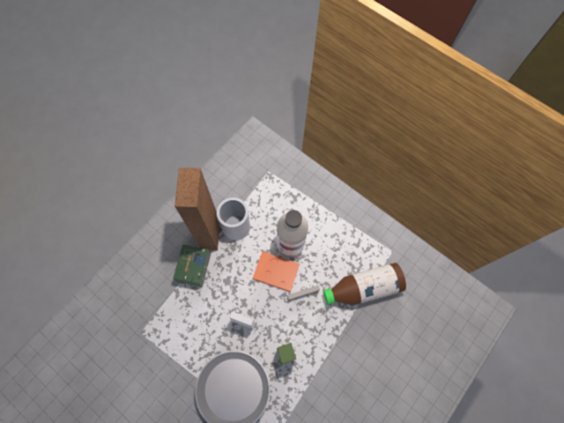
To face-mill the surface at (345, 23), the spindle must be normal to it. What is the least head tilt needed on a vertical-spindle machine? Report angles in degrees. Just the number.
90
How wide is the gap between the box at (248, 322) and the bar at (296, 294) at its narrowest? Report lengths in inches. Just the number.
3
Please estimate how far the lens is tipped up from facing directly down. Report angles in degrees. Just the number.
20
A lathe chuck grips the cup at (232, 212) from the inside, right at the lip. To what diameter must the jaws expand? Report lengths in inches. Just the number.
2
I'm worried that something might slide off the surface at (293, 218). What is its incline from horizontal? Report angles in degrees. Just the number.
1
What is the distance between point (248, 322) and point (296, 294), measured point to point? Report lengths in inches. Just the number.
5
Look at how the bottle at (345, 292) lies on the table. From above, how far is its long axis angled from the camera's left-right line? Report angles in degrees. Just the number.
15
